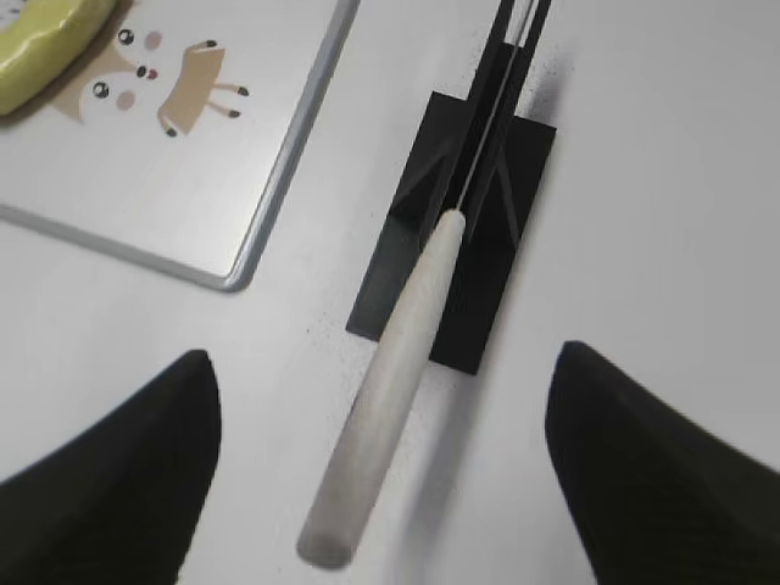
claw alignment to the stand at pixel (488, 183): right by 40 mm and up by 10 mm
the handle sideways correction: right by 2 mm
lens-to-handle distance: 190 mm
